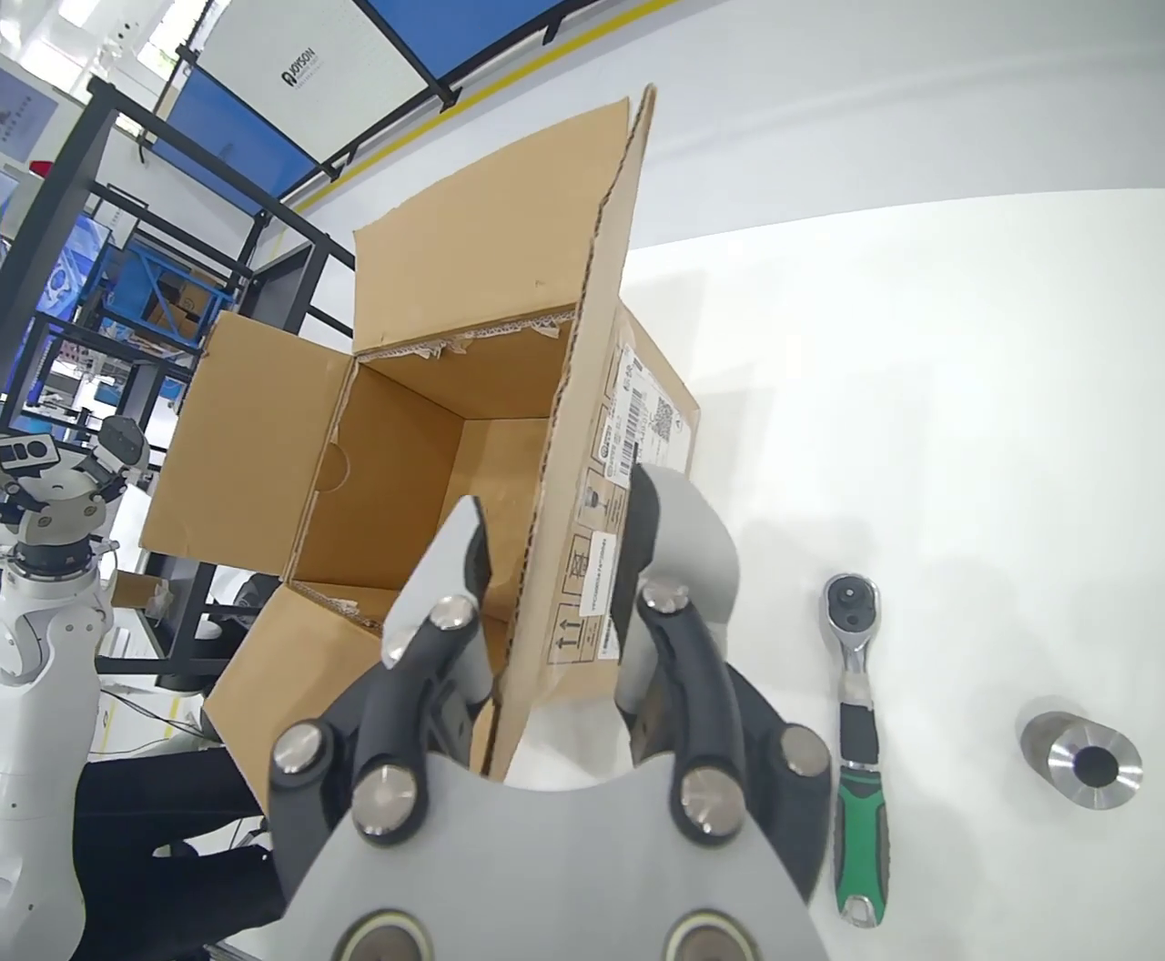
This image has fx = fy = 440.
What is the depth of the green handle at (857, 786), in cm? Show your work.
True size ≈ 19.6 cm
Edges: (848, 575), (864, 928)
Apparent size = √((864 - 848)² + (928 - 575)²) = 353 px
Depth = focal length × true size / apparent size = 440 × 19.6 / 353 = 24.4 cm
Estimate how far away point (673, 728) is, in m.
0.067
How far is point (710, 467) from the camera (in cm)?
36.6
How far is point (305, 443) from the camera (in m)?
0.398
